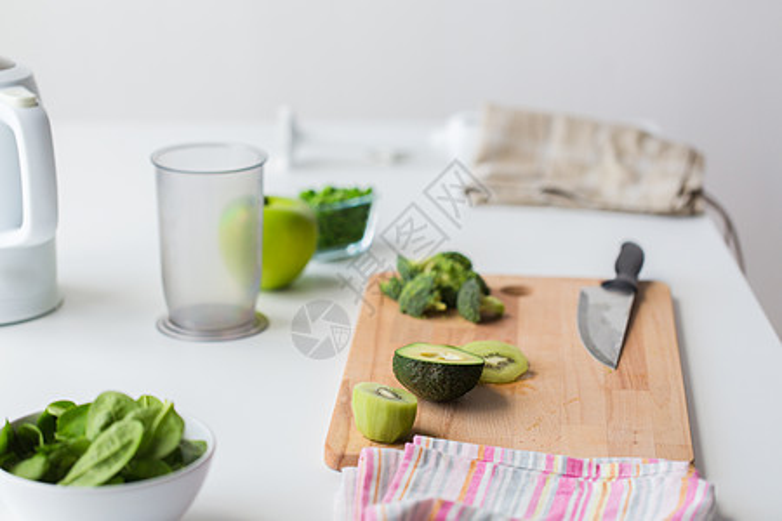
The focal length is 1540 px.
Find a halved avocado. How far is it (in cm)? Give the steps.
Position in the image: (437, 370)
Edges: (393, 365), (480, 375)
Size in pixels = √((480 - 393)² + (375 - 365)²) = 88 px
Physical size ≈ 6.6 cm
Distance = focal length · physical size / size in pixels = 1540 · 6.6 / 88 = 115.5 cm
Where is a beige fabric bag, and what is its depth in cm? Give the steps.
Position in the image: (583, 165)
Edges: (478, 150), (702, 181)
Size in pixels = √((702 - 478)² + (181 - 150)²) = 226 px
Physical size ≈ 26.2 cm
Distance = focal length · physical size / size in pixels = 1540 · 26.2 / 226 = 178.5 cm
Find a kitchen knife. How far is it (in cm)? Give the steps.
Position in the image: (610, 308)
Edges: (595, 356), (631, 244)
Size in pixels = √((631 - 595)² + (356 - 244)²) = 118 px
Physical size ≈ 10.6 cm
Distance = focal length · physical size / size in pixels = 1540 · 10.6 / 118 = 138.3 cm
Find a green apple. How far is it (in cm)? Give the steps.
Position in the image: (287, 240)
Edges: (277, 289), (292, 200)
Size in pixels = √((292 - 277)² + (289 - 200)²) = 90 px
Physical size ≈ 8.2 cm
Distance = focal length · physical size / size in pixels = 1540 · 8.2 / 90 = 140.3 cm
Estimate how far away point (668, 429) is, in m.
1.162
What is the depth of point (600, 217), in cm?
170.0
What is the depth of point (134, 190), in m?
1.746
